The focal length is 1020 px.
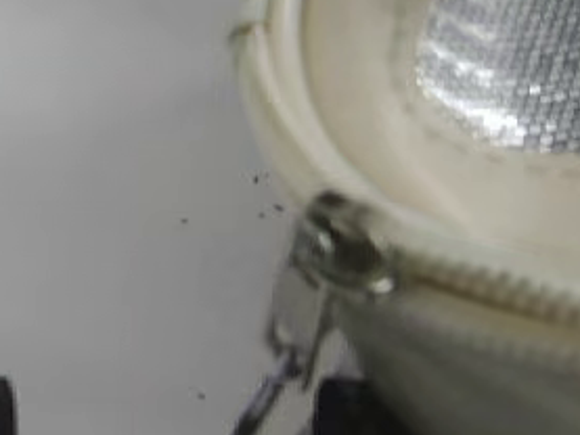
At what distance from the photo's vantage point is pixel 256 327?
0.233 meters

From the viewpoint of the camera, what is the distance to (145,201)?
24.8cm

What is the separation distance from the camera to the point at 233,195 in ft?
0.812

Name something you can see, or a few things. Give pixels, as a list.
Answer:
- zipper [560, 304]

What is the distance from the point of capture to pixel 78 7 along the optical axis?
0.907 ft

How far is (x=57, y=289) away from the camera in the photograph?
0.239 metres

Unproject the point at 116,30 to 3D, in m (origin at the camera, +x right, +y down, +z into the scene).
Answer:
(-0.046, -0.051, 0.272)

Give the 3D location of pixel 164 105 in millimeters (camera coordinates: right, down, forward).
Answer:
(-32, -29, 260)

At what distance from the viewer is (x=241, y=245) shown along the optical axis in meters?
0.241

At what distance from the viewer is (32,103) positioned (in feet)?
0.864

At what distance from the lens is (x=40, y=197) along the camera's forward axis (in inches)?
9.87
